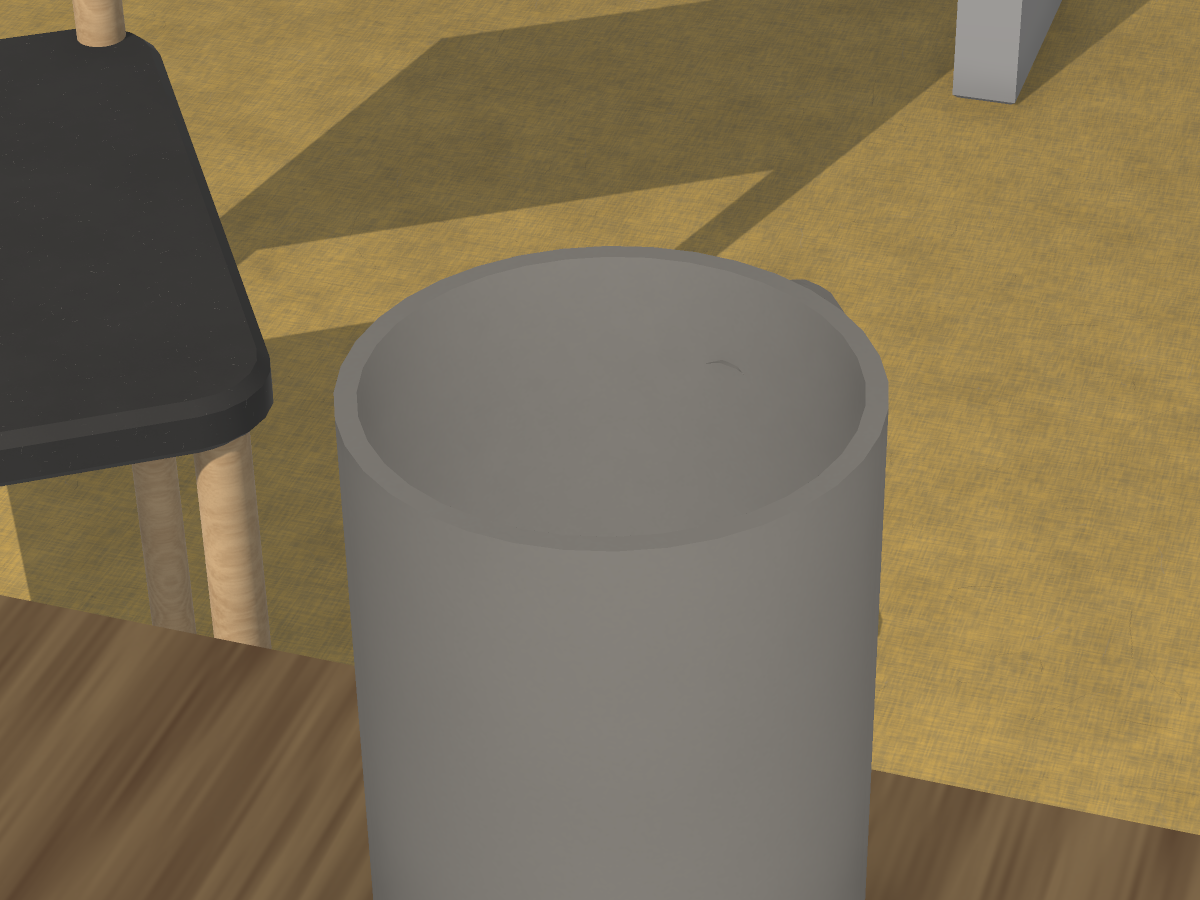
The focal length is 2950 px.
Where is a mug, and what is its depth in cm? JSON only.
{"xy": [621, 648], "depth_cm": 36.4}
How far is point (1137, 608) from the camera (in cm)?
199.3
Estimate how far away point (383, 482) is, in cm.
36.8
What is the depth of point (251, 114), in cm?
259.7
